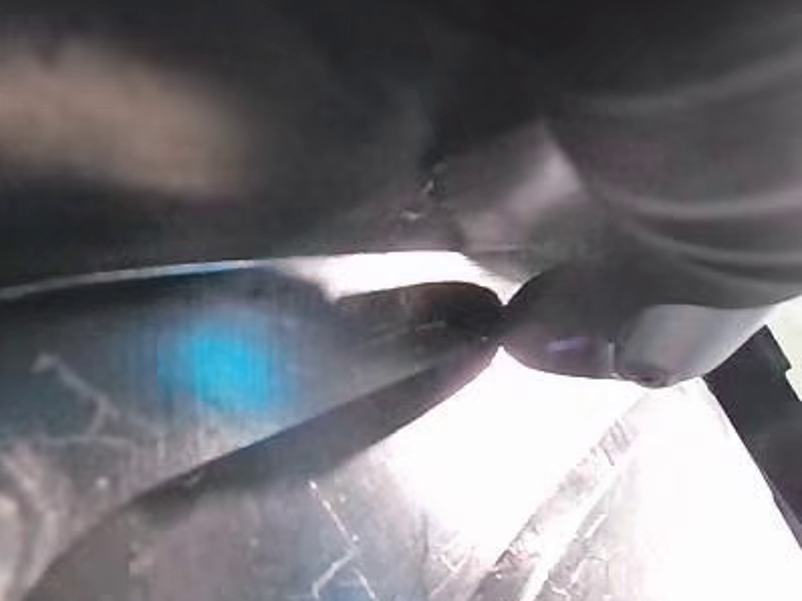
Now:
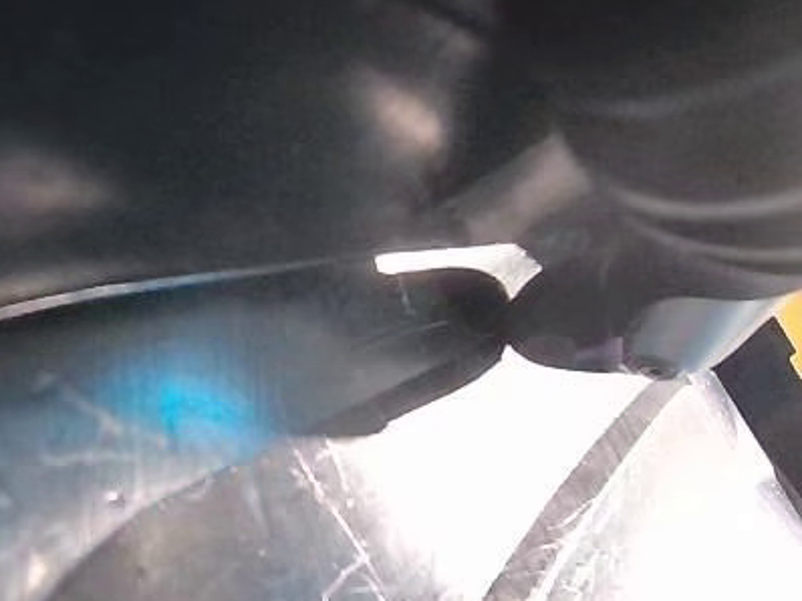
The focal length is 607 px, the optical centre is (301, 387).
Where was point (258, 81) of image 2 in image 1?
on the gripper
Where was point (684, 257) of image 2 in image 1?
on the gripper
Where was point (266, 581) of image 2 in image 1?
moved
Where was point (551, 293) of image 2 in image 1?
on the gripper
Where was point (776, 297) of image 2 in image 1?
on the gripper
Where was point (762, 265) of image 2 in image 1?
on the gripper
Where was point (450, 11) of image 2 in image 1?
on the gripper
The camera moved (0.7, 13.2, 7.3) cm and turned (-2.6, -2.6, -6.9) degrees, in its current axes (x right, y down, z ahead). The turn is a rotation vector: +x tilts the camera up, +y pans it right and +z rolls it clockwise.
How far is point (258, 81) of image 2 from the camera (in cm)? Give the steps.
In image 1: it moves with the camera, so can't triangulate
Depth by eye ~ 6.3 cm
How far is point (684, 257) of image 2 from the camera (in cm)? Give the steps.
In image 1: it moves with the camera, so can't triangulate
Depth by eye ~ 7.3 cm
